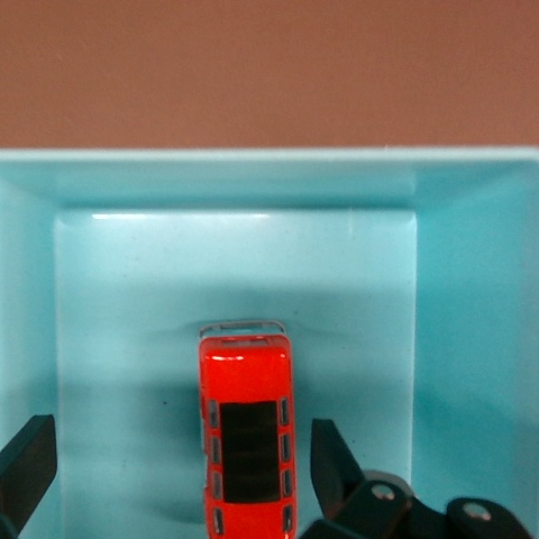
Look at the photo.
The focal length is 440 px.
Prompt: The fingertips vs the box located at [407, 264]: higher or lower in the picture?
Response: lower

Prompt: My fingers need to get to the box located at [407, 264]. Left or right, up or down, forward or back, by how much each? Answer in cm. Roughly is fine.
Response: 13 cm to the right, 5 cm up, 10 cm forward

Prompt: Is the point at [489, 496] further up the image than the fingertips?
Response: no

